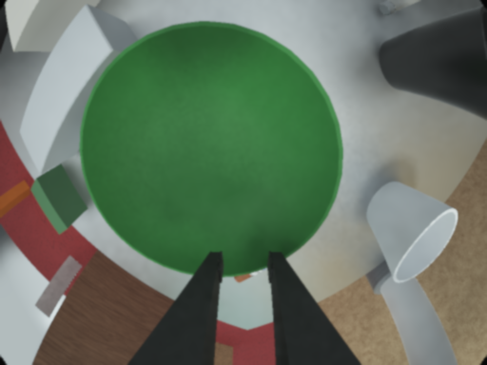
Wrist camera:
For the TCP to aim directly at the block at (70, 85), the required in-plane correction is 11.1 cm left and 12.8 cm up.
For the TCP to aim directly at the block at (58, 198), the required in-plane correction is 21.0 cm left and 2.8 cm up.
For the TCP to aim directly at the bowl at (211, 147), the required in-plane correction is 2.7 cm left and 6.5 cm up.
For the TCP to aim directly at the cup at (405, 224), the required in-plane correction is 12.9 cm right and 2.6 cm up.
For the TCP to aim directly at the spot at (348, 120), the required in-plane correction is 8.6 cm right and 9.1 cm up.
